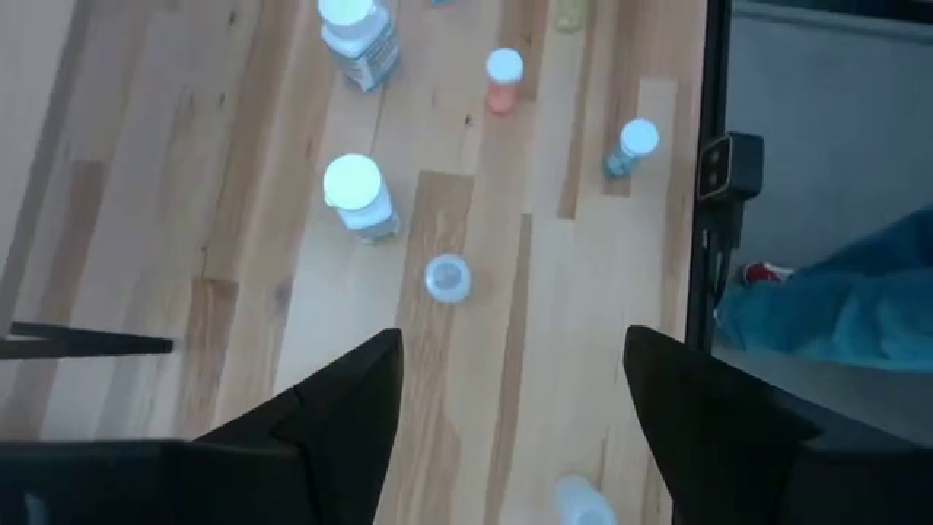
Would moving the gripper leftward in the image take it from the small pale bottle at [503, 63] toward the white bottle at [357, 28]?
yes

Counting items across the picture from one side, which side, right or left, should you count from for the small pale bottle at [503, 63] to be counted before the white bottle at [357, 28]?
right

